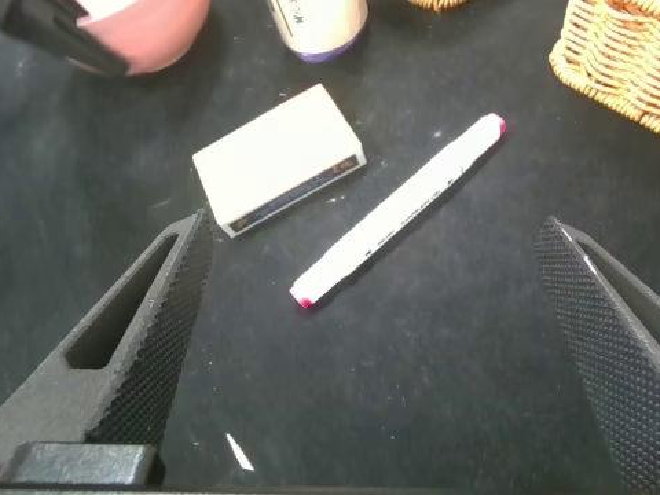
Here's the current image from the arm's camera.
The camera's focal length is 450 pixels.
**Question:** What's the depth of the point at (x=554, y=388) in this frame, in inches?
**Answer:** The point at (x=554, y=388) sits about 7.6 inches away.

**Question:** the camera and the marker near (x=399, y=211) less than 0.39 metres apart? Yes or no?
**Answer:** yes

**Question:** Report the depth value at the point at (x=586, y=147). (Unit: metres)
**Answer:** Close to 0.236 metres.

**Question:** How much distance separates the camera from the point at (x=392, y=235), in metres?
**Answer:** Somewhere near 0.241 metres.

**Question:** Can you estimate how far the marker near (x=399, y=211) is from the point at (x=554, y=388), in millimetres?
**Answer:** Looks like 112 millimetres.

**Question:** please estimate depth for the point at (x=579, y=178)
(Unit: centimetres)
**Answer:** The depth is 23.0 centimetres.

